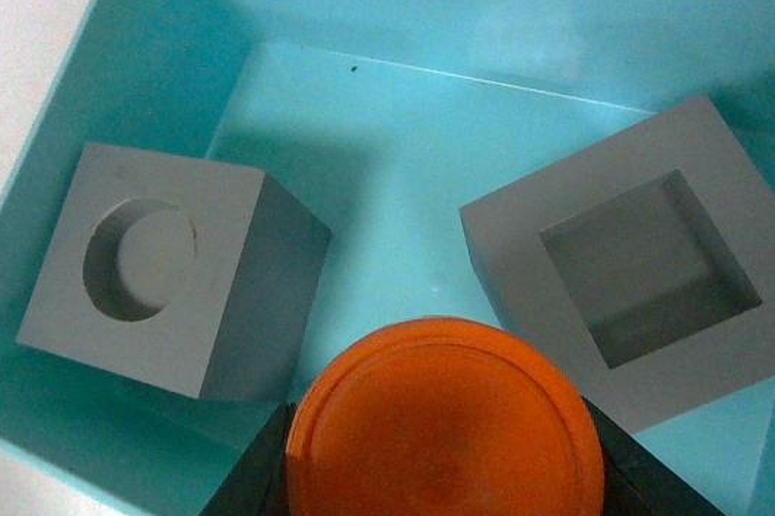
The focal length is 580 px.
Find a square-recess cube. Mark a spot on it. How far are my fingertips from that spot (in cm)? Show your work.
Where the fingertips would meet: at (406, 412), depth ≈ 10.0 cm
Square-recess cube: at (645, 260), depth ≈ 18.9 cm
Ahead = object depth − fingertip depth = 18.9 − 10.0 = 8.9 cm
Right of the fingertips ≈ 8.6 cm
Down from the fingertips ≈ -3.0 cm
Distance = √(ahead² + right² + down²) = √(8.9² + 8.6² + (-3.0)²) = 12.7 cm
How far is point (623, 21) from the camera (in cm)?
22.7
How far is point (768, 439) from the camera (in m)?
0.231
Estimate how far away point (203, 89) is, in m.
0.314
